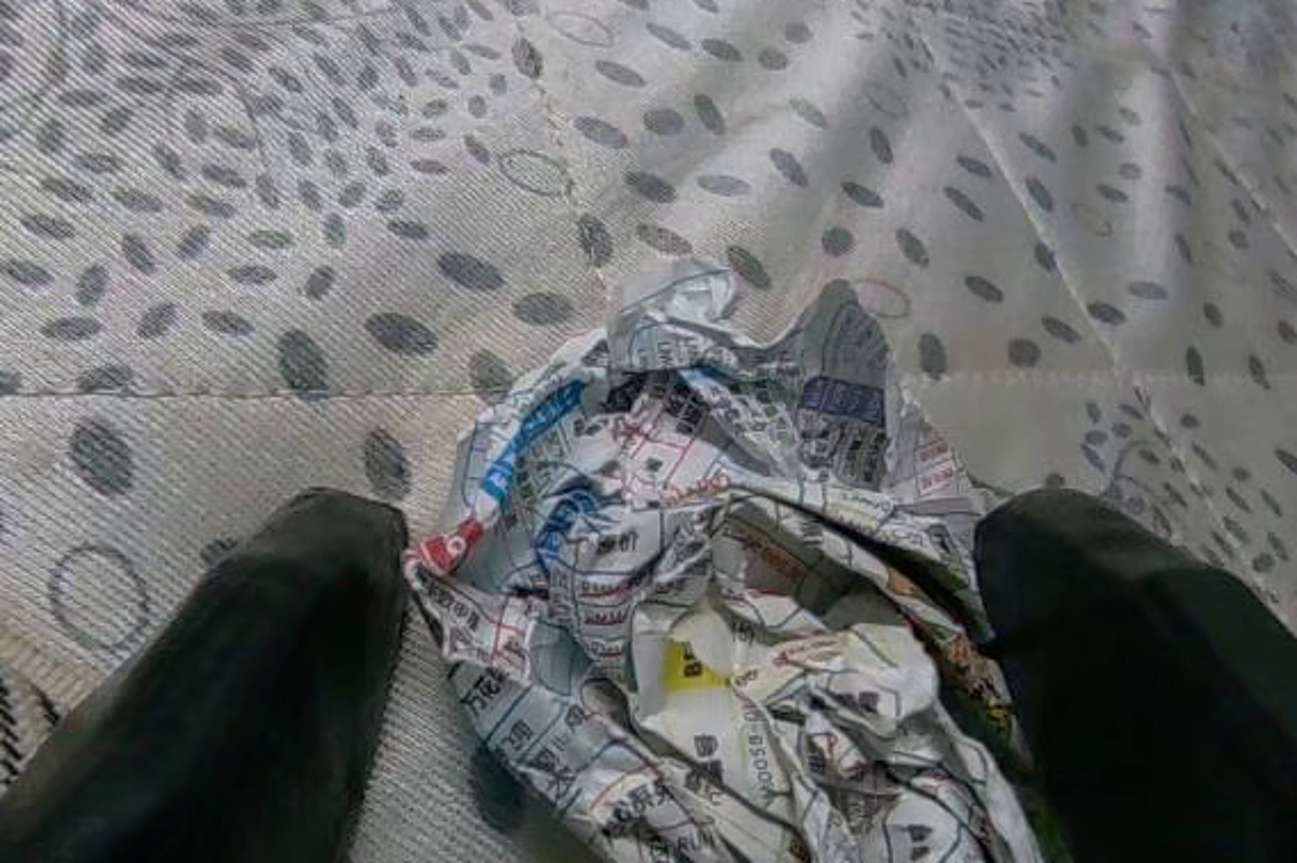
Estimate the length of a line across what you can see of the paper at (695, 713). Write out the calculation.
Physical span ≈ 4.8 cm
Endpoints: (514, 773), (970, 624)
Apparent span = √((970 - 514)² + (773 - 624)²) = 480 px
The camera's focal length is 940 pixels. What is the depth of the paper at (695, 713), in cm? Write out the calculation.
Distance from the camera = focal length × physical span / apparent span = 940 × 4.8 / 480 = 9.4 cm
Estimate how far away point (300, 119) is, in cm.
11.5
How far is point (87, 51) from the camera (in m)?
0.109
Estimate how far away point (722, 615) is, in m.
0.090
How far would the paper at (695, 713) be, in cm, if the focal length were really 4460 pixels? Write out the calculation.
Distance from the camera = focal length × physical span / apparent span = 4460 × 4.8 / 480 = 44.6 cm
